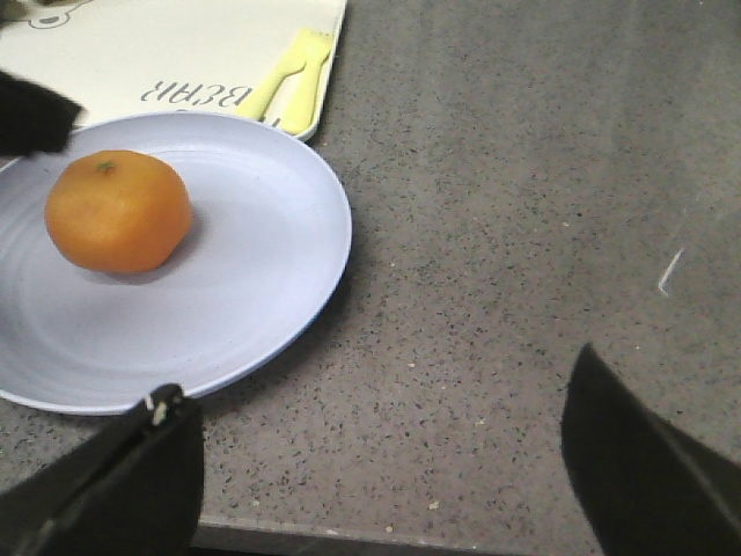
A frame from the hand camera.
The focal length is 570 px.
Query: I need to center on the orange. Shift left or right?
Result: left
Query: What lateral correction lines the TCP up with the plate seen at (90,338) in mm? No need to be exact.
Result: left 155
Query: Tell me how far into the scene the orange sits, measured from the camera. [mm] No need to be exact. Leave out the unit.
Result: 297
